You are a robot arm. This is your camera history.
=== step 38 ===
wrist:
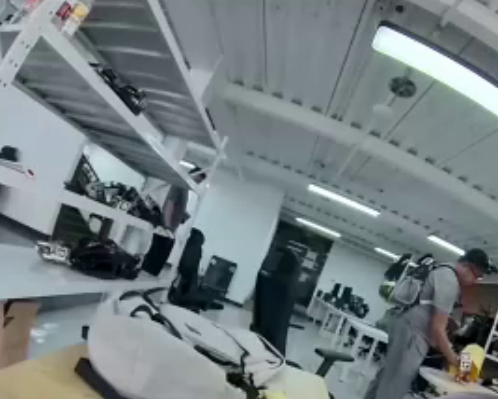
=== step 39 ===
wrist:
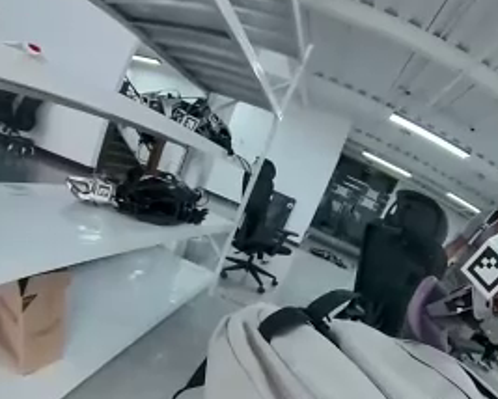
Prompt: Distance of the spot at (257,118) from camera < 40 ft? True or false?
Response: True

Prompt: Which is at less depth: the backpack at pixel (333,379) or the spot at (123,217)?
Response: backpack at pixel (333,379)

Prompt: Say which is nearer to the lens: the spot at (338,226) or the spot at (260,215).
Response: spot at (260,215)

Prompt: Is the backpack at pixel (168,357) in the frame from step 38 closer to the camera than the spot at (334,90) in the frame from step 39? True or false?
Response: True

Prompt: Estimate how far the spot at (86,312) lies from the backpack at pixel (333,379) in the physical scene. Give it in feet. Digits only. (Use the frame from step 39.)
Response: 4.1

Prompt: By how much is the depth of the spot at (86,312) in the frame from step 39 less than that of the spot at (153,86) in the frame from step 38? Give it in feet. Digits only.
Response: 2.6

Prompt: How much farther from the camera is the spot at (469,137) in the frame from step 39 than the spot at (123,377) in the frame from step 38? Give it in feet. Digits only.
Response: 10.3

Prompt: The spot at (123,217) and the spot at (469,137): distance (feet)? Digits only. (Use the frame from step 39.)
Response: 14.7

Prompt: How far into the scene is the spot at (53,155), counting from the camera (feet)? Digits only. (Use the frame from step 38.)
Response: 13.1

